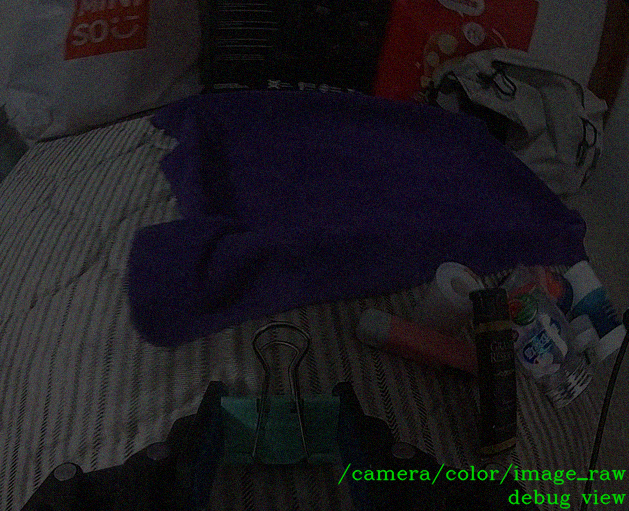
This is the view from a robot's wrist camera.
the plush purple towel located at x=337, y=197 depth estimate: 22 cm
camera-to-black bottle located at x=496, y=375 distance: 12 cm
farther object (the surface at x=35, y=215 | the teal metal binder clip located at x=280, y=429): The surface at x=35, y=215
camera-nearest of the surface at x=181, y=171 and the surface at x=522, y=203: The surface at x=181, y=171
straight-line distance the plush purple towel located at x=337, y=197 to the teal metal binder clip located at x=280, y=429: 16 cm
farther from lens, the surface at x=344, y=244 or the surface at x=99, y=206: The surface at x=99, y=206
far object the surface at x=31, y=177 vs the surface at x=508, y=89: The surface at x=508, y=89
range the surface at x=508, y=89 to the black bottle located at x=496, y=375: 34 cm
